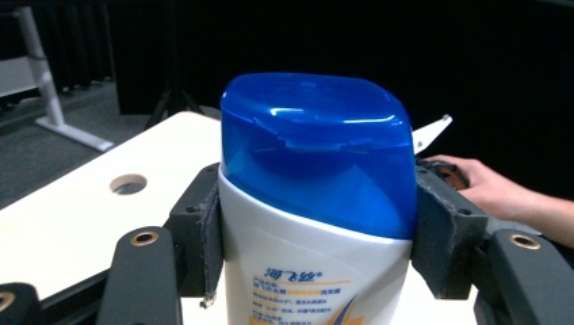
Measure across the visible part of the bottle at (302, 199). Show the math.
Actual size ≈ 5.1 cm
Opposite edges: (221, 199), (414, 199)
Apparent size = 414 − 221 = 193 px
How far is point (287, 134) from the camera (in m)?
0.065
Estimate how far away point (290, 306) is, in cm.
7.7
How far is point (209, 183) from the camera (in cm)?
8.5
